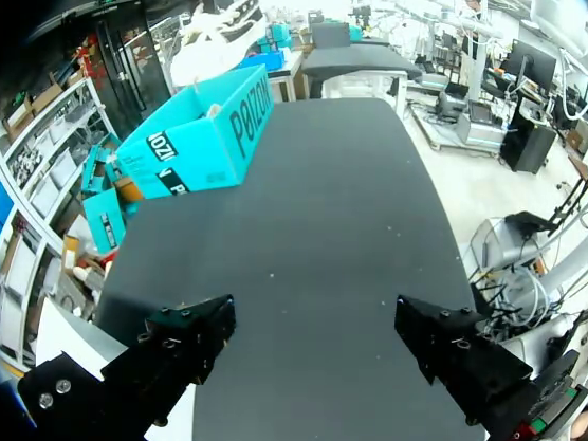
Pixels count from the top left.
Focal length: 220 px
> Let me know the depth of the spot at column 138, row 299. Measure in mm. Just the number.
313
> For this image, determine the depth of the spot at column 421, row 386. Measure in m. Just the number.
0.17
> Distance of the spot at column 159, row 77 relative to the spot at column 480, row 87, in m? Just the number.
4.29
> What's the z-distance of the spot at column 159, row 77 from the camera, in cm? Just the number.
259
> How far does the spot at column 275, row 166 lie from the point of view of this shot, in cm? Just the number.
46
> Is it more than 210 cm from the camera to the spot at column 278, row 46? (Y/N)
N
